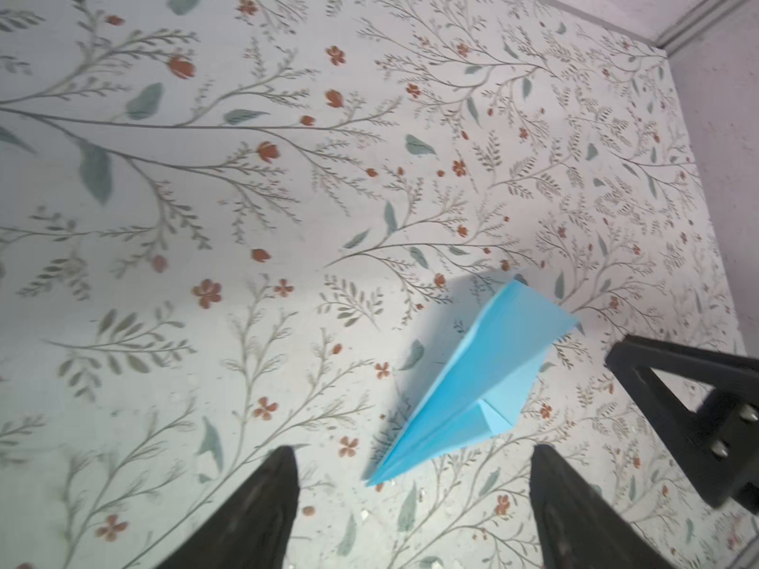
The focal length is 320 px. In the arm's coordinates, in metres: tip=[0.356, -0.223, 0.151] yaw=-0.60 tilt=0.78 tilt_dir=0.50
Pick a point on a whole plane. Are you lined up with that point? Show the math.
Whole plane: at (481, 375)
Going straight down, the gripper lands at: (326, 402)
Gap right in the picture ≈ 0.115 m
Gap up in the picture ≈ 0.014 m
Picture right, in the arm's axes = (cos(yaw), sin(yaw)) = (cos(-0.60), sin(-0.60)) = (0.825, -0.565)
Picture up, in the arm's axes = (-sin(yaw), cos(yaw)) = (0.565, 0.825)
Move = gap right × picture right + gap up × picture up = 0.115 × (0.825, -0.565) + 0.014 × (0.565, 0.825) = (0.103, -0.053) m
Target = tip + move = (0.356, -0.223) + (0.103, -0.053) = (0.459, -0.276) m
Length of the move = √(0.103² + (-0.053)²) = 0.116 m
Lined up (within 0.02 m)? 0.116 ≥ 0.02, so no
